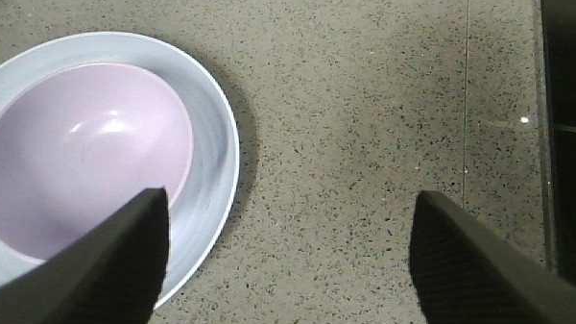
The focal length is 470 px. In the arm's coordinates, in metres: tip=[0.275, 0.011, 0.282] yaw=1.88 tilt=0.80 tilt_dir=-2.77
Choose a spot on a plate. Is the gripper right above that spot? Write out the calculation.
Plate: at (199, 213)
Going straight down, the gripper lands at: (306, 284)
Error right in the picture ≈ -0.074 m
Error up in the picture ≈ 0.044 m
Picture right, in the arm's axes = (cos(yaw), sin(yaw)) = (cos(1.88), sin(1.88)) = (-0.304, 0.953)
Picture up, in the arm's axes = (-sin(yaw), cos(yaw)) = (-0.953, -0.304)
Move = error right · picture right + error up · picture up = -0.074 · (-0.304, 0.953) + 0.044 · (-0.953, -0.304) = (-0.019, -0.084) m
Target = tip + move = (0.275, 0.011) + (-0.019, -0.084) = (0.256, -0.073) m
Length of the move = √((-0.019)² + (-0.084)²) = 0.086 m
Lined up (within 0.02 m)? 0.086 ≥ 0.02, so no
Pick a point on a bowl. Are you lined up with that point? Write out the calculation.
Bowl: at (98, 132)
Going straight down, the gripper lands at: (306, 284)
Error right in the picture ≈ -0.154 m
Error up in the picture ≈ 0.104 m
Picture right, in the arm's axes = (cos(yaw), sin(yaw)) = (cos(1.88), sin(1.88)) = (-0.304, 0.953)
Picture up, in the arm's axes = (-sin(yaw), cos(yaw)) = (-0.953, -0.304)
Move = error right · picture right + error up · picture up = -0.154 · (-0.304, 0.953) + 0.104 · (-0.953, -0.304) = (-0.052, -0.178) m
Target = tip + move = (0.275, 0.011) + (-0.052, -0.178) = (0.223, -0.167) m
Length of the move = √((-0.052)² + (-0.178)²) = 0.185 m
Lined up (within 0.02 m)? 0.185 ≥ 0.02, so no
